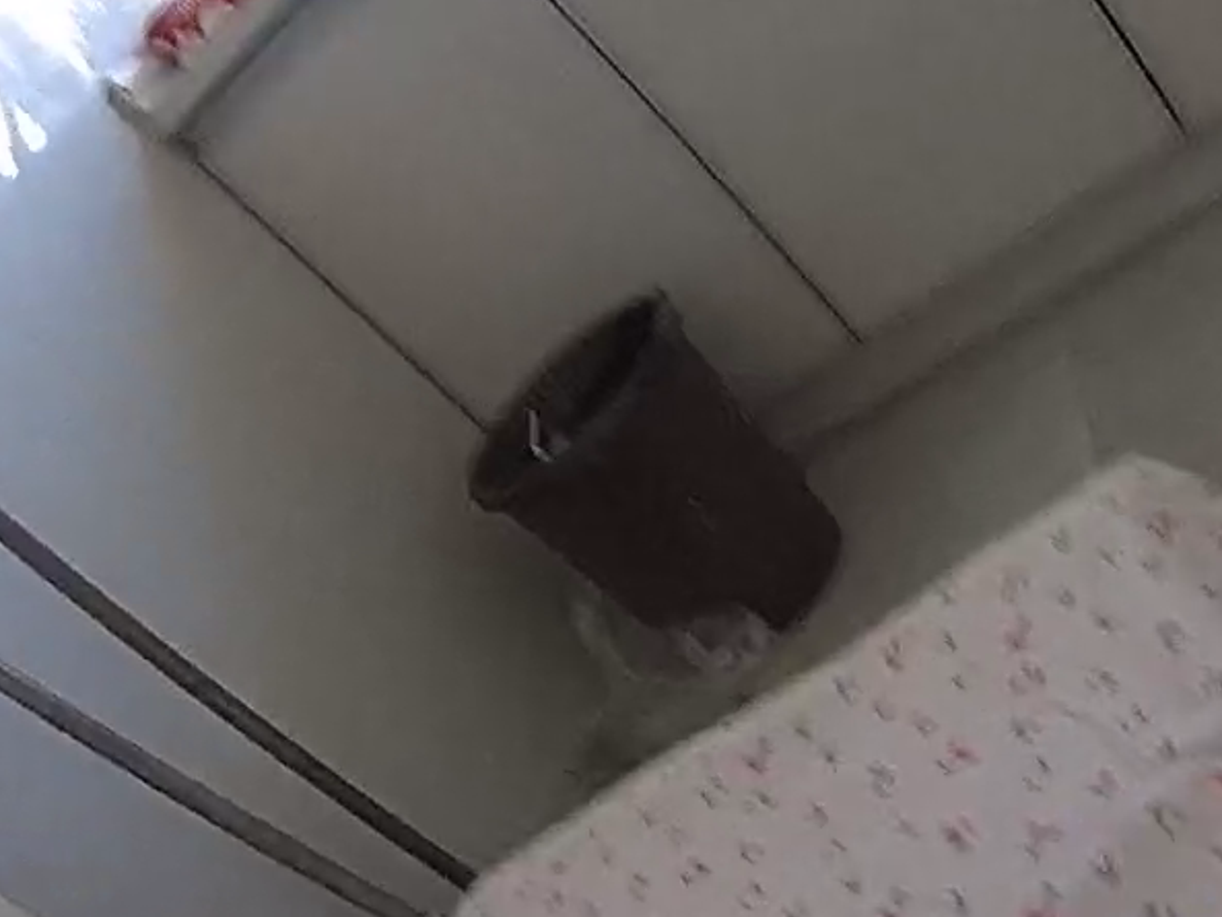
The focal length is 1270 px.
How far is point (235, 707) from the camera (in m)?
0.860
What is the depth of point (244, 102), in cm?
116.9
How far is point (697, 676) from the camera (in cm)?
119.9
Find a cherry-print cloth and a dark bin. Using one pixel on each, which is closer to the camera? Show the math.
Cherry-print cloth: pixel (1183, 730), depth ≈ 47.4 cm
Dark bin: pixel (633, 460), depth ≈ 109.8 cm
Comparison: 47.4 < 109.8
Closer to the camera: cherry-print cloth
